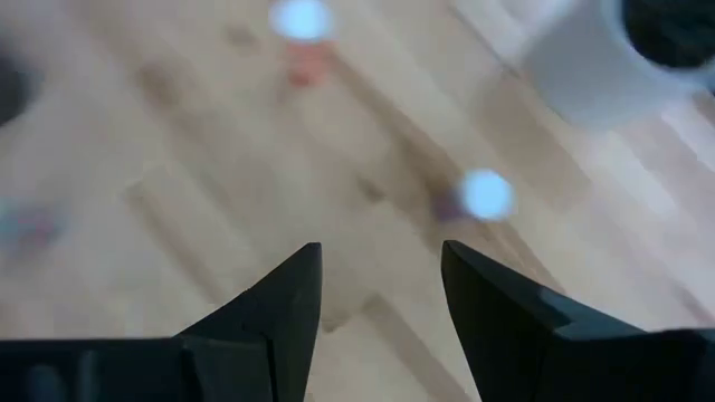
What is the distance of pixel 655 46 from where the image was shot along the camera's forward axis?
0.711 feet

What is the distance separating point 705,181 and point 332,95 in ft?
0.97

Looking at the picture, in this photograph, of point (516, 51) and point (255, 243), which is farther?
point (516, 51)

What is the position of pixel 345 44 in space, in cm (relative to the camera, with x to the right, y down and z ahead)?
(-0.8, -11.4, 26.8)

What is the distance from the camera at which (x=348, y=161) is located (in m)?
0.25

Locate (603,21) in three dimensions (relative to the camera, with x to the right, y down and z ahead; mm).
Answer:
(154, -110, 223)

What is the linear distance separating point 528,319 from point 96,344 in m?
0.06

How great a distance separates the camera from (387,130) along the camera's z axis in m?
0.26

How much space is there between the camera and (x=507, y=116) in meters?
0.27

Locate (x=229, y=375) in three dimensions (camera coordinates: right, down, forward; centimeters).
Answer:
(-1.5, 2.1, 4.2)

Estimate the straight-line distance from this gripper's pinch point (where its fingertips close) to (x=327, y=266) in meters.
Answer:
0.14

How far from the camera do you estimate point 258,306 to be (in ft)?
0.21

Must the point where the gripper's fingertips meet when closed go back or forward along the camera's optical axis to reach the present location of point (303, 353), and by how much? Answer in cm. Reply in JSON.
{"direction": "back", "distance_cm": 3.0}

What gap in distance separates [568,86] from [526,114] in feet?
0.10

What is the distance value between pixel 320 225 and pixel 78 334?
6.25 inches

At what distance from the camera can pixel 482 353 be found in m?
0.08

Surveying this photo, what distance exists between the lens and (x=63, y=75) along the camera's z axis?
0.795ft

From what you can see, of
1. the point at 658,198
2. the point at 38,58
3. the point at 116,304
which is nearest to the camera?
the point at 116,304

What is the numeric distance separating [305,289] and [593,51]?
0.25 metres

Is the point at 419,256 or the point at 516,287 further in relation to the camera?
the point at 419,256

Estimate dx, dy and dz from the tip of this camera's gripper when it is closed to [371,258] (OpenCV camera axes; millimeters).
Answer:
(-1, 21, 134)

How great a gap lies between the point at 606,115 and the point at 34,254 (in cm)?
38.4

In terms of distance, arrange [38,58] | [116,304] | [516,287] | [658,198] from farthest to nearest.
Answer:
1. [658,198]
2. [38,58]
3. [116,304]
4. [516,287]

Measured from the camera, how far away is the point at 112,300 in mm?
221

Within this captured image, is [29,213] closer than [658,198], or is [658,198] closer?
[29,213]

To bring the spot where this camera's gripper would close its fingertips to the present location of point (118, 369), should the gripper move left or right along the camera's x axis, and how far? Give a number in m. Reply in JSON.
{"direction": "left", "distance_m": 0.033}

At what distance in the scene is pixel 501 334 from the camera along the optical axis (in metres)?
0.07
